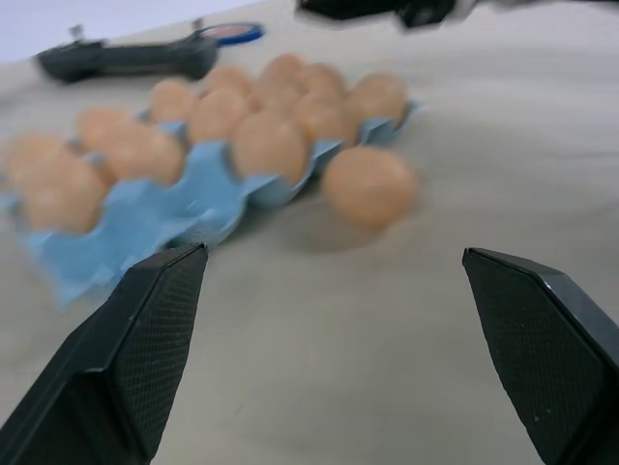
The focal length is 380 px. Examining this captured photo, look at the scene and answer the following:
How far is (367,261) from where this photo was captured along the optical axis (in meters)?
0.18

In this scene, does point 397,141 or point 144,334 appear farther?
point 397,141

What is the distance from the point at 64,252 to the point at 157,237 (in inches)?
1.55

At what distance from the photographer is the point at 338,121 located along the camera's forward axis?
0.729 ft

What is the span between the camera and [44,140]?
0.696ft

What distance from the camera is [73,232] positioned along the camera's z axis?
175mm

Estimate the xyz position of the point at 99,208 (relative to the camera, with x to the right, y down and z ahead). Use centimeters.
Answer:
(-10.3, -1.3, 18.8)

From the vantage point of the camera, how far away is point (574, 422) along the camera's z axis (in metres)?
0.06

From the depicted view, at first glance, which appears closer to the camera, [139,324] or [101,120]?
[139,324]

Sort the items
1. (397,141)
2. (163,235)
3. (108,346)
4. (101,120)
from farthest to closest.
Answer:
(397,141) → (101,120) → (163,235) → (108,346)

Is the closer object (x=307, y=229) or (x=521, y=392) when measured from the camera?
(x=521, y=392)

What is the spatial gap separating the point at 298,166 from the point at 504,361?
0.14m

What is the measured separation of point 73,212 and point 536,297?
7.48 inches

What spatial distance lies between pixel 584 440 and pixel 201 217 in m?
0.15

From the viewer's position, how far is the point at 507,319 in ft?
0.27

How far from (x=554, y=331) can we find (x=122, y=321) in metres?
0.07

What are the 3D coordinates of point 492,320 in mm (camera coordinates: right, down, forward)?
(43, 20, 88)

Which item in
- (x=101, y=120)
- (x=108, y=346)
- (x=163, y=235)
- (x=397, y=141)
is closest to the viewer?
(x=108, y=346)

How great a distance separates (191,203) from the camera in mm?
204

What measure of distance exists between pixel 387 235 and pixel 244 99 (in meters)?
0.12

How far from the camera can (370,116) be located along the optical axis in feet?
0.82

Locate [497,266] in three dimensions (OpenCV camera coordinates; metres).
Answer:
(0.043, 0.007, 0.086)

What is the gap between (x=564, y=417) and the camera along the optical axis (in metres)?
0.06
